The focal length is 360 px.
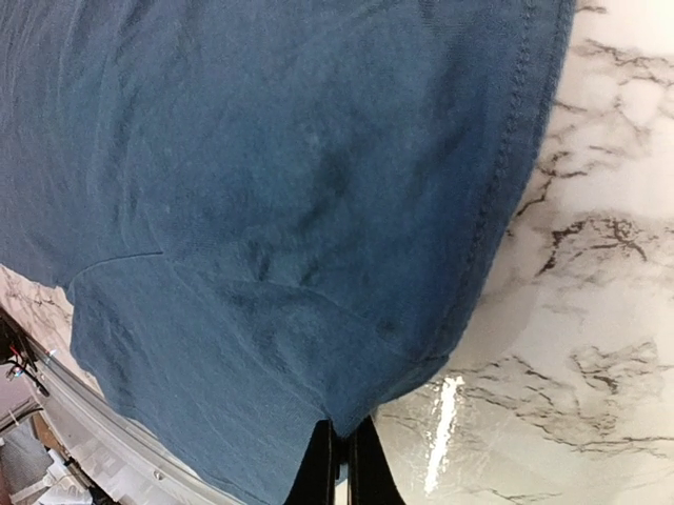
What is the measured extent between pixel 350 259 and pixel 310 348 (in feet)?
0.107

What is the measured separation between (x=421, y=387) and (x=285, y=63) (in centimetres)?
9.4

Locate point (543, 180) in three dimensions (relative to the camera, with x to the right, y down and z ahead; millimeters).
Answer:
(45, -14, 65)

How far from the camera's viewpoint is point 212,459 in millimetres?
176

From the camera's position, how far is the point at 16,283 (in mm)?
288

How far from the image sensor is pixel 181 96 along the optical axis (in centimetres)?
9.6

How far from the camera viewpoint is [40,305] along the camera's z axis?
255 millimetres

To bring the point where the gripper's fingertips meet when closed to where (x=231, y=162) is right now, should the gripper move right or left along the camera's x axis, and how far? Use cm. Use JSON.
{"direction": "left", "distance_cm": 2.8}

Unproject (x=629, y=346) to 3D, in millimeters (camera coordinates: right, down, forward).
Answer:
(74, 24, 66)

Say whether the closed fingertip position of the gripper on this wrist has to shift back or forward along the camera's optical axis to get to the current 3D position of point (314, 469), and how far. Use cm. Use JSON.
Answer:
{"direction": "back", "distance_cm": 2.5}

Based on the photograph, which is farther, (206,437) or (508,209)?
(206,437)

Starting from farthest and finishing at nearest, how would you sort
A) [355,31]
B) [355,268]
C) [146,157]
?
[146,157], [355,268], [355,31]

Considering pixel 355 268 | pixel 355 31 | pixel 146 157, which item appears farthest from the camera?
pixel 146 157

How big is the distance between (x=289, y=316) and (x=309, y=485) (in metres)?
0.051

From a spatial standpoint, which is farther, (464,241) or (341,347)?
(341,347)

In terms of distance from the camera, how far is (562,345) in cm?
7.4

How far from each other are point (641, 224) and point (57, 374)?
1.600 ft

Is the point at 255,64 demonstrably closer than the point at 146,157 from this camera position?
Yes

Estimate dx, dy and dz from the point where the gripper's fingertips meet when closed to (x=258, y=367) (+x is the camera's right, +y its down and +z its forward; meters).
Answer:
(-0.026, -0.011, 0.028)

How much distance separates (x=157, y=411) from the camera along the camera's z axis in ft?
0.599

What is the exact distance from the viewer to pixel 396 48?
2.65 inches

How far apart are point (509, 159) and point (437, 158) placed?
1.5 cm

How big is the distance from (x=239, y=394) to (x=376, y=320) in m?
0.075

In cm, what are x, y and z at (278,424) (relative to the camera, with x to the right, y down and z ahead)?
(-1.9, 6.8, 13.0)

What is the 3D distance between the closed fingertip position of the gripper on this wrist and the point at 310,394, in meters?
0.020

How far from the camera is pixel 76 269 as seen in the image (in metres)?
0.171

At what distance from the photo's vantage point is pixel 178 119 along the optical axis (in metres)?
0.100
